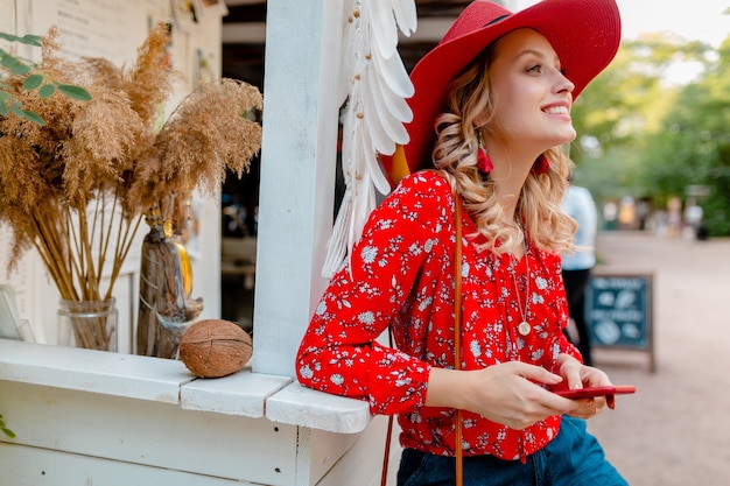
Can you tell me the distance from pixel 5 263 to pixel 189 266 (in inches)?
27.5

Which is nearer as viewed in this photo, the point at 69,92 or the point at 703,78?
the point at 69,92

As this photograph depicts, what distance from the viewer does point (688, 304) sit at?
10.4 metres

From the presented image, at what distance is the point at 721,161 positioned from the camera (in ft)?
97.3

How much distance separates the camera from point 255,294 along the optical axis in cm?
139

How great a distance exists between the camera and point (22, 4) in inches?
82.9

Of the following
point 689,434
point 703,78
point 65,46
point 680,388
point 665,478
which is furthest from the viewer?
point 703,78

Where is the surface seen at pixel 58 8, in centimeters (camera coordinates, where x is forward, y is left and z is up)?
(230, 112, 86)

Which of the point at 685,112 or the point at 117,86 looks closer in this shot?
the point at 117,86

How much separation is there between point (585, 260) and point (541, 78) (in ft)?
12.7

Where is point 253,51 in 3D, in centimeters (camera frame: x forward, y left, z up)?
(467, 83, 142)

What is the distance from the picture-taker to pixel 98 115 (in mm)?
1374

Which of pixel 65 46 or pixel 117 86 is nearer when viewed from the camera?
pixel 117 86

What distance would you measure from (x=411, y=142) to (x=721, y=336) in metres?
7.74

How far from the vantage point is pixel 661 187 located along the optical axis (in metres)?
33.5

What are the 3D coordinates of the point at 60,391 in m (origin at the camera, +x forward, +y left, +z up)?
(1.47, 0.71, -0.35)

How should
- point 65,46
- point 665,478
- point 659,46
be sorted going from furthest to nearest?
point 659,46
point 665,478
point 65,46

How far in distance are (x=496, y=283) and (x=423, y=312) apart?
0.17 meters

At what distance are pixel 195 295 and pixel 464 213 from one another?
2.45 meters

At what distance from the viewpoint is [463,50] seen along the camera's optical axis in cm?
139

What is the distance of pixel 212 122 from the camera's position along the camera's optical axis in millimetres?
1551

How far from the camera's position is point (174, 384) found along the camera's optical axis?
51.6 inches

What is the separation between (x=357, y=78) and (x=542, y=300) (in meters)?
0.64
